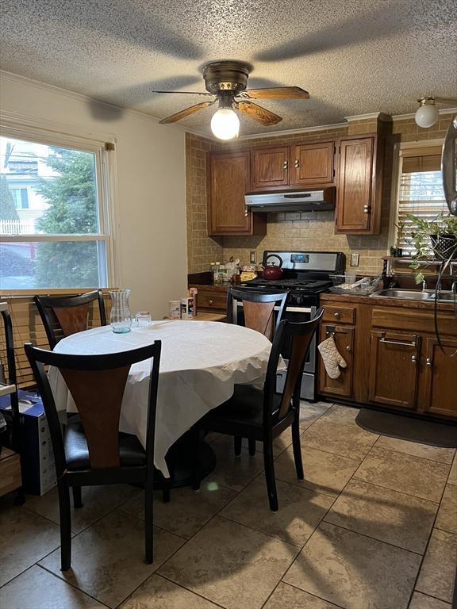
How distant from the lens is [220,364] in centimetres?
202

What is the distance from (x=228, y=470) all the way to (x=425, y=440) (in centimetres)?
139

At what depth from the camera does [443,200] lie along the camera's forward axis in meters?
3.64

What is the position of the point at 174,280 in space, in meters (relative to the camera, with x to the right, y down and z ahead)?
(-0.51, -0.23, 4.12)

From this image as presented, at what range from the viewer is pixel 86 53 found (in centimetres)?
241

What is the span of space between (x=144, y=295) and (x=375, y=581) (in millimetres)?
2721

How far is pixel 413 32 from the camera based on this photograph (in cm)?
212

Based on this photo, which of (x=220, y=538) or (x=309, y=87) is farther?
(x=309, y=87)

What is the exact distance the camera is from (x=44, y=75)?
2760 mm

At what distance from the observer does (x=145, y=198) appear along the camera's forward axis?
147 inches

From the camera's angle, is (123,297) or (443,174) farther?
(123,297)

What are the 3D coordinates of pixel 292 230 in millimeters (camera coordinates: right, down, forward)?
(636, -739, 4359)

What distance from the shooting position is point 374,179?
3605 mm

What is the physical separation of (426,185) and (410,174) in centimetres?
16

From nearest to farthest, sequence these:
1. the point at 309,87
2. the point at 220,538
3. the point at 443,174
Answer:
the point at 443,174 → the point at 220,538 → the point at 309,87

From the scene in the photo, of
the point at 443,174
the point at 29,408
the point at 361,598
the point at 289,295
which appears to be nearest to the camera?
the point at 443,174

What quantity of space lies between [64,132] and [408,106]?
2.58 m

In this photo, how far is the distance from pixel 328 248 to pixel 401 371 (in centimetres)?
142

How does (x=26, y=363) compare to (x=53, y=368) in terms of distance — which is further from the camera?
(x=26, y=363)

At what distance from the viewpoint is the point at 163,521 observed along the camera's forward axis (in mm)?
2082

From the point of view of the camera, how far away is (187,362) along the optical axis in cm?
201

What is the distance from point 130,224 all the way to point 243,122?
53.2 inches

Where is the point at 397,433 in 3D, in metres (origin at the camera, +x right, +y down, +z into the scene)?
(1.18, 0.90, 3.06)
